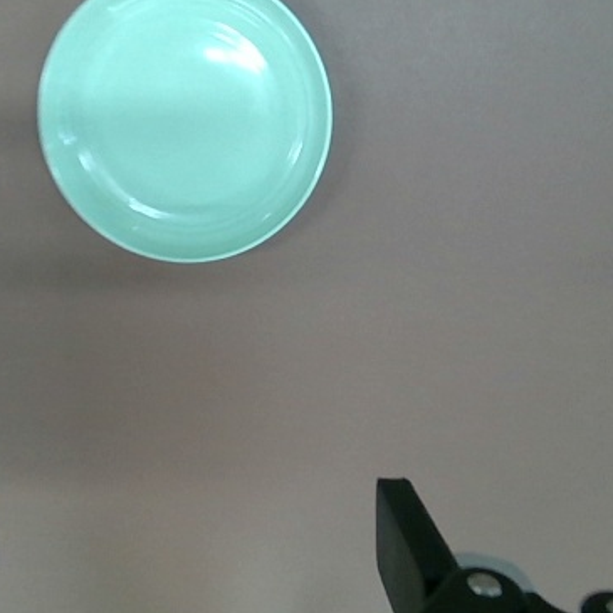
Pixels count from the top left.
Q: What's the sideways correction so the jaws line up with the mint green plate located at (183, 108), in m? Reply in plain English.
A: The off-center distance of the mint green plate located at (183, 108) from the gripper centerline is 0.017 meters to the left.
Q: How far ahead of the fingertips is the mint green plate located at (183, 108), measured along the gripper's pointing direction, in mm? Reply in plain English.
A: Looking down the gripper's axis, the fingertips are behind the mint green plate located at (183, 108) by 313 millimeters.
